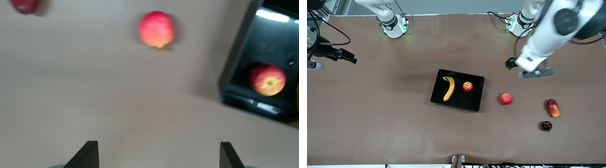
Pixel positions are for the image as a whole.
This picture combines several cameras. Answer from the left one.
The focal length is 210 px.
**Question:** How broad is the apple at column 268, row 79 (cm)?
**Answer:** 7.5 centimetres

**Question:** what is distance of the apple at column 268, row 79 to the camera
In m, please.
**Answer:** 0.445 metres

